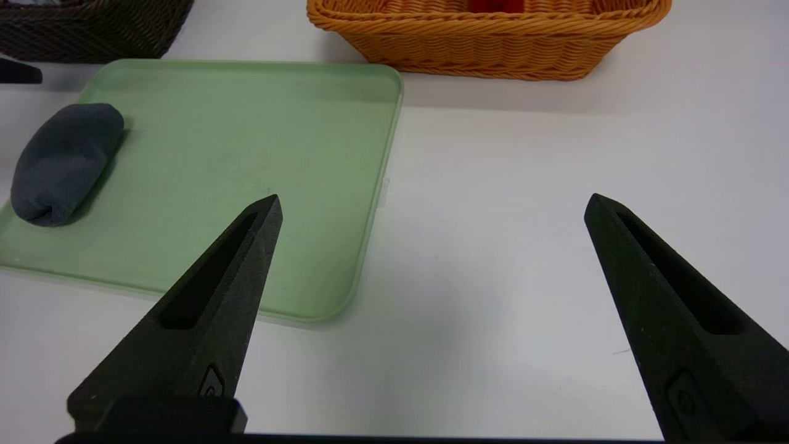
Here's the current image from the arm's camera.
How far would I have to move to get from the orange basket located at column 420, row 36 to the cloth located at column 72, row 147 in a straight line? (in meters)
0.344
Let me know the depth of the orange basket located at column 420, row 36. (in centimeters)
33.4
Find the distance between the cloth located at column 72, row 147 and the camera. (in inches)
14.9
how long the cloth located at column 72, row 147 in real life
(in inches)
5.1
